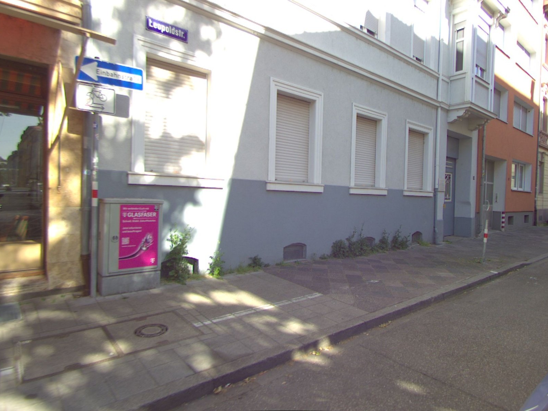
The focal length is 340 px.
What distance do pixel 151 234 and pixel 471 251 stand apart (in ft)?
25.2

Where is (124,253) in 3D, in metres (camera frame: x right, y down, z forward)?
(-1.99, 0.62, 4.62)

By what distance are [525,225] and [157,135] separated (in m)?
17.9

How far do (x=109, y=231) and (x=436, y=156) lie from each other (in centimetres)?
964

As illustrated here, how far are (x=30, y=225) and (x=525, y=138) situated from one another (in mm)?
19001

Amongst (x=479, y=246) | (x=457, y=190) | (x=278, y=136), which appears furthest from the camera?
(x=457, y=190)

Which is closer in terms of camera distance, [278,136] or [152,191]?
[152,191]

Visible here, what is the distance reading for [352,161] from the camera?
8.03 meters

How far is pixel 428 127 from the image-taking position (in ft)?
33.5

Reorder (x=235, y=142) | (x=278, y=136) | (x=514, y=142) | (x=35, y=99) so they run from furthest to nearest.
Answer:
(x=514, y=142)
(x=278, y=136)
(x=235, y=142)
(x=35, y=99)

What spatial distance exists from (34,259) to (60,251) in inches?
18.1

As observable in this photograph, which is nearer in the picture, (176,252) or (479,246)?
(176,252)

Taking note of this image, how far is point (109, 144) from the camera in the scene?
15.8 ft

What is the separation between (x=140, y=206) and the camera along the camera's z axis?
15.6 ft

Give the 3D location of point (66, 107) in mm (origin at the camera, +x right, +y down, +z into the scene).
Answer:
(-2612, -1192, 4409)

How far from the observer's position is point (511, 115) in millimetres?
14315

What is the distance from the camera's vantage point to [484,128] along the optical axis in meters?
12.5

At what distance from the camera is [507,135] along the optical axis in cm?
1406

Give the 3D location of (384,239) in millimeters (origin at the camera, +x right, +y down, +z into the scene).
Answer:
(2906, 862, 8829)

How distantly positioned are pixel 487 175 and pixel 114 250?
43.0ft

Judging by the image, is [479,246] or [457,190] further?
[457,190]

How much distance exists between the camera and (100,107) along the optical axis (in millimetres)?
4339

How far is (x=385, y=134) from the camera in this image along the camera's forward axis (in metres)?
8.79
